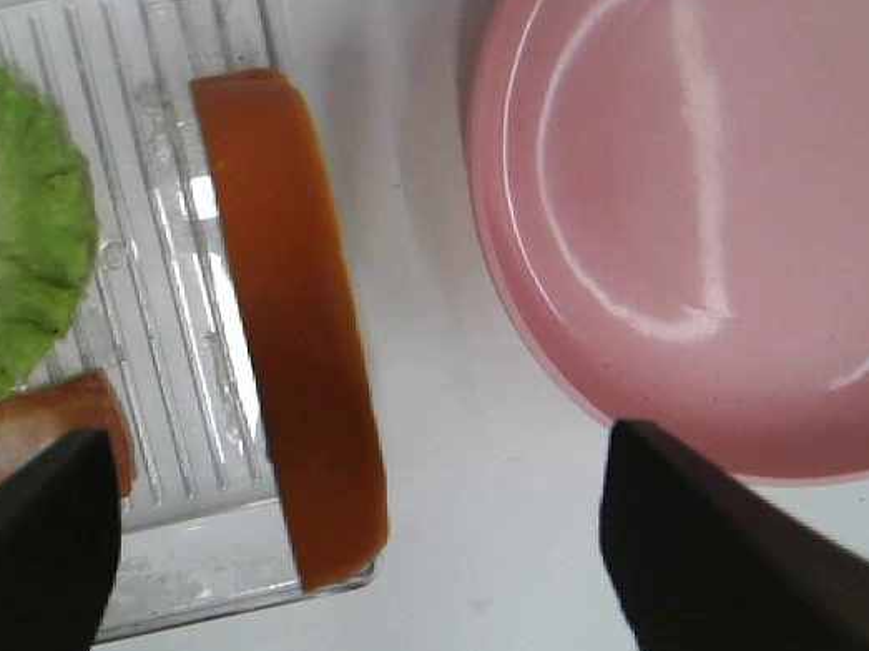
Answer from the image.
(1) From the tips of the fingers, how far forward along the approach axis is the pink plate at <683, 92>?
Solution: about 6.2 inches
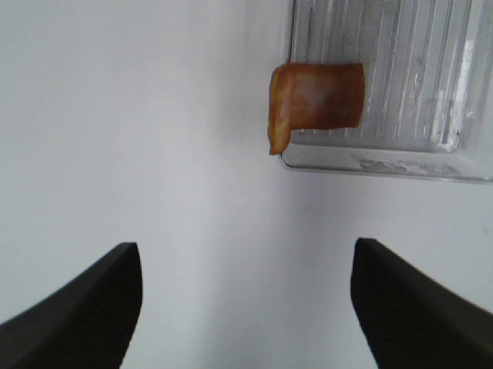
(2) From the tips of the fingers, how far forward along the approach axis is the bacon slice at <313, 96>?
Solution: about 6.1 inches
